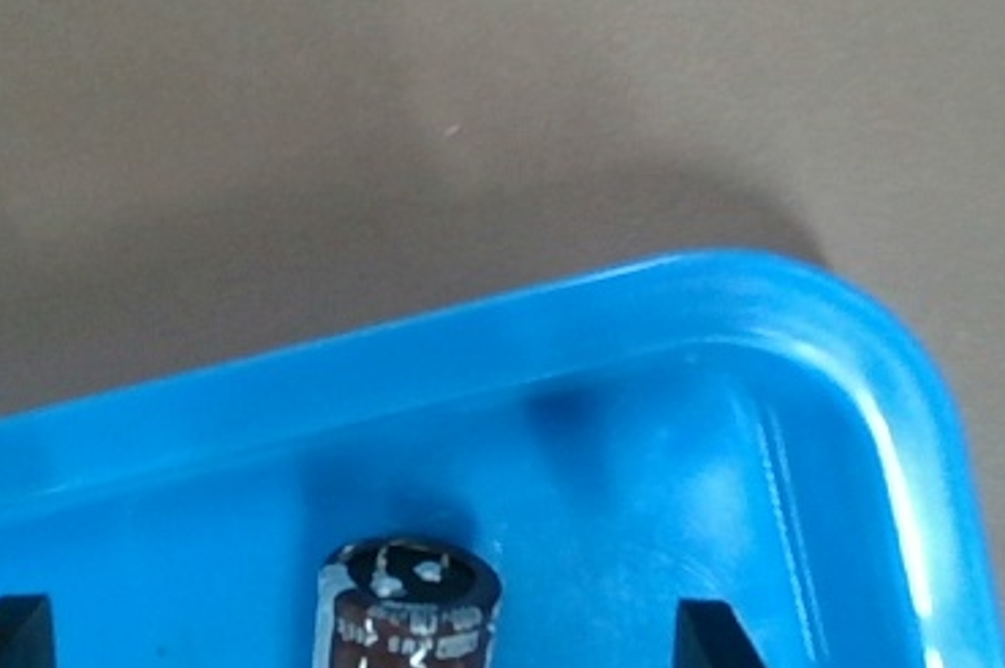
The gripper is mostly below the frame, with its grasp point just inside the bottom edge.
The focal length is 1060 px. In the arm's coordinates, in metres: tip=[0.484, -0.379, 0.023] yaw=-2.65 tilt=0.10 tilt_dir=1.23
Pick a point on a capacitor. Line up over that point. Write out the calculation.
Capacitor: at (406, 604)
Going straight down, the gripper lands at: (364, 657)
Gap right in the image ≈ 0.006 m
Gap up in the image ≈ 0.008 m
Image right, in the arm's axes = (cos(yaw), sin(yaw)) = (cos(-2.65), sin(-2.65)) = (-0.882, -0.472)
Image up, in the arm's axes = (-sin(yaw), cos(yaw)) = (0.472, -0.882)
Move = gap right · image right + gap up · image up = 0.006 · (-0.882, -0.472) + 0.008 · (0.472, -0.882) = (-0.002, -0.010) m
Goal = tip + move = (0.484, -0.379) + (-0.002, -0.010) = (0.482, -0.389) m
Length of the move = √((-0.002)² + (-0.010)²) = 0.010 m
Lined up before moving (within 0.02 m)? 0.010 < 0.02, so yes
